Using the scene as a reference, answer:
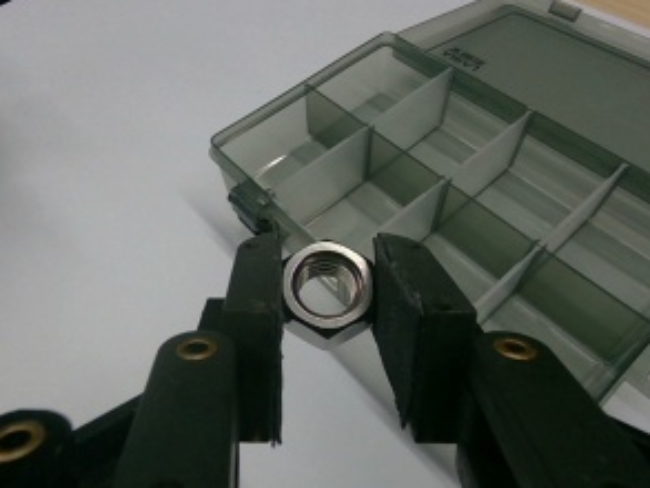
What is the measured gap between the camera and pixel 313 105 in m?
0.264

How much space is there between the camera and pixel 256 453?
19.6cm

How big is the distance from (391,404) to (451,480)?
36mm

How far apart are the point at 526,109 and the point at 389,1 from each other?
18.8 cm

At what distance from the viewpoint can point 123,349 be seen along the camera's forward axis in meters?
0.222

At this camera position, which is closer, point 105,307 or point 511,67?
point 105,307

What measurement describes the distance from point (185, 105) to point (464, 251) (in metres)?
0.203

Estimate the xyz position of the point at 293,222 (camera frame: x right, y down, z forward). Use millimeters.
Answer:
(-14, -9, 212)

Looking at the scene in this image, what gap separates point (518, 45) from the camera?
322mm

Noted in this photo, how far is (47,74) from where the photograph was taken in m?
0.340

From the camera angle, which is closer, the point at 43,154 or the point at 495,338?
the point at 495,338

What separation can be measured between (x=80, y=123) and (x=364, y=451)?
0.885ft

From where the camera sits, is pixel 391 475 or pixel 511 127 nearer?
pixel 391 475

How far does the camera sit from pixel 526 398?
6.2 cm

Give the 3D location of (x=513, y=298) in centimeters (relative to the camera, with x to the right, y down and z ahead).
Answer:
(8.7, 2.5, 23.0)

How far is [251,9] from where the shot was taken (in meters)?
0.378

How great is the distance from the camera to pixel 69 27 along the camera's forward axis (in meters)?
0.373
